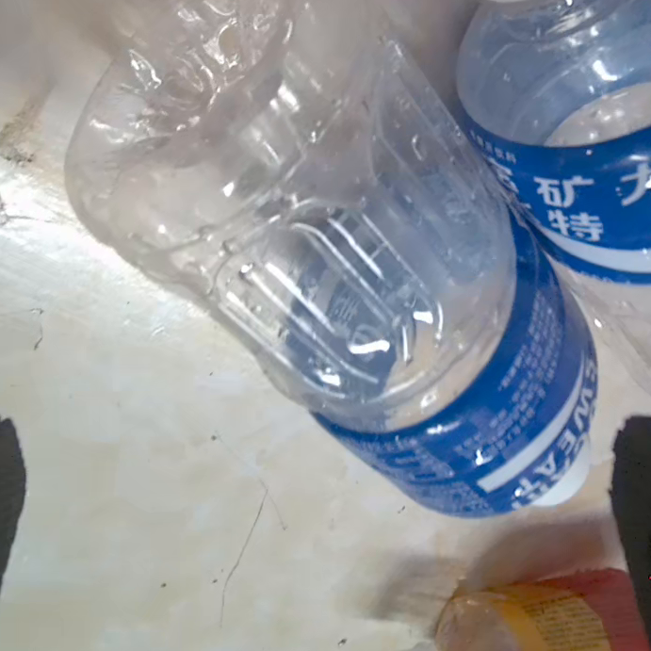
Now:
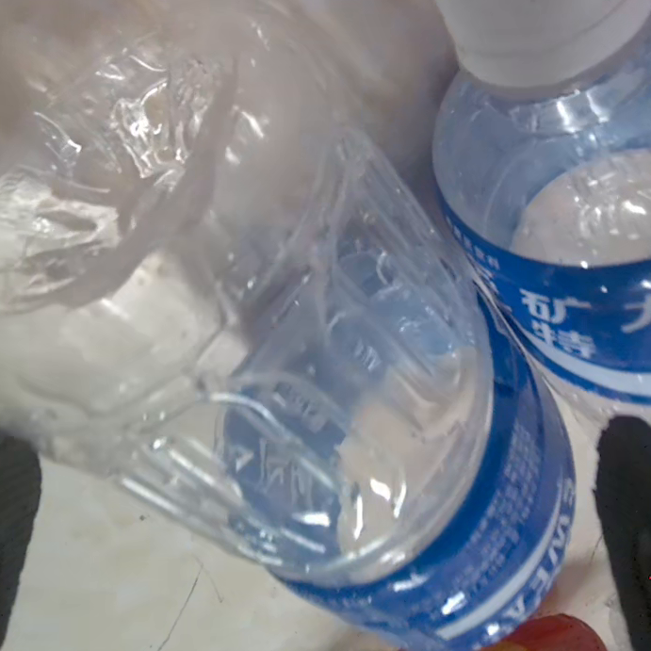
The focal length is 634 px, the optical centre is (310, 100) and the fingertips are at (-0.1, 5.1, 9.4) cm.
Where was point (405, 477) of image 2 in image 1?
[443, 313]
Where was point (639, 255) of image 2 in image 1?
[628, 130]
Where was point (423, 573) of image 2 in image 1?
[462, 414]
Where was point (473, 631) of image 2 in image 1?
[510, 484]
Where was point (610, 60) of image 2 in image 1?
out of view
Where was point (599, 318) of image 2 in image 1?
[602, 194]
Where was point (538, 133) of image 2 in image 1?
[542, 44]
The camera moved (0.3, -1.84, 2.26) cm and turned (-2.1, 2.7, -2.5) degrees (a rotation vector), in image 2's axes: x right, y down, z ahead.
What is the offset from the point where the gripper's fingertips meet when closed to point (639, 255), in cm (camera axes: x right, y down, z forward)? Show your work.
Same point in image 1: (628, 130)
Lens distortion: small
With the camera's turn undone = (628, 130) rotated by (2.1, -2.7, 2.5) degrees = (590, 119)
Parallax in y = 119 - 255 = -136 px
Pixels from centre = 119 - 100 = 19 px
Depth = (focal length * move down - pixels from centre * move ahead) / parallax = (634 * (-1.84) - 19 * 2.26) / (-136) = (-1166.56 - 42.94) / (-136) = -1209.5 / (-136) = 8.9 cm
Right of the camera ~ 4.6 cm
Down from the camera ~ 2.0 cm
From the fingertips = (right, down, depth) - fingertips = (4.6, 2.0, 8.9) - (-0.1, 5.1, 9.4) = (4.7, -3.1, -0.5) cm
Between the fingers? no
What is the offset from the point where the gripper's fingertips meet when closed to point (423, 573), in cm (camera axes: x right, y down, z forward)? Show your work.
Same point in image 1: (462, 414)
Lens distortion: small
With the camera's turn undone = (462, 414) rotated by (2.1, -2.7, 2.5) degrees = (416, 388)
Parallax in y = 388 - 573 = -185 px
Pixels from centre = 388 - 100 = 288 px
Depth = (focal length * move down - pixels from centre * move ahead) / parallax = (634 * (-1.84) - 288 * 2.26) / (-185) = (-1166.56 - 650.88) / (-185) = -1817.44 / (-185) = 9.8 cm
Right of the camera ~ 1.7 cm
Down from the camera ~ 6.9 cm
From the fingertips = (right, down, depth) - fingertips = (1.7, 6.9, 9.8) - (-0.1, 5.1, 9.4) = (1.8, 1.8, 0.4) cm
Between the fingers? maybe
